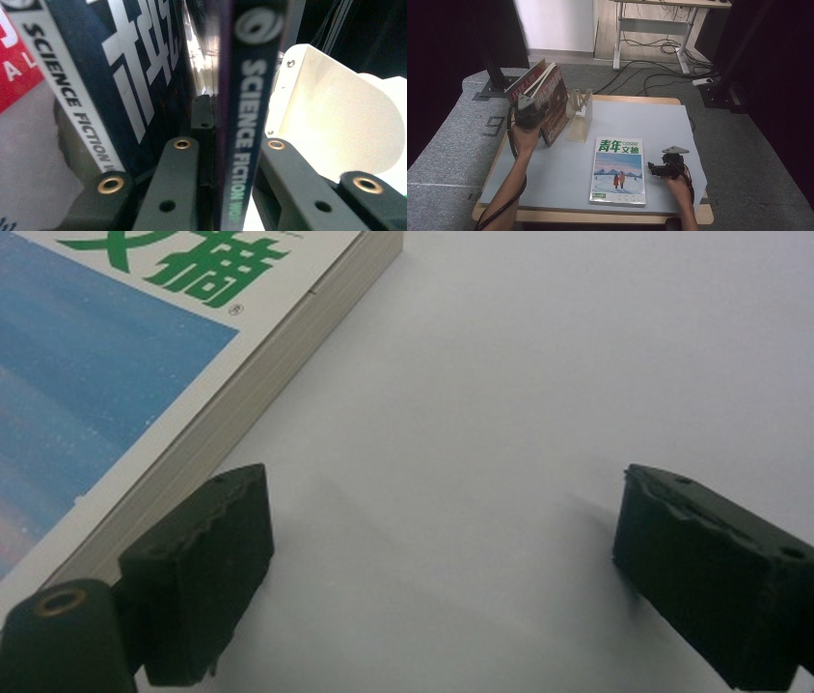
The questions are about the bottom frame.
Looking through the camera, the magazine @ column 144, row 376 is about 0.101 meters away.
Looking through the camera, point column 313, row 357 is about 0.129 meters away.
Looking through the camera, point column 365, row 374 is about 0.125 meters away.
Looking through the camera, point column 605, row 456 is about 0.111 meters away.
Looking through the camera, point column 607, row 397 is about 0.120 meters away.
Looking through the camera, point column 486, row 285 is about 0.143 meters away.
The distance between the lens and point column 315, row 566 is 0.099 meters.
The straight-line distance between point column 486, row 285 and the magazine @ column 144, row 376 is 0.108 meters.
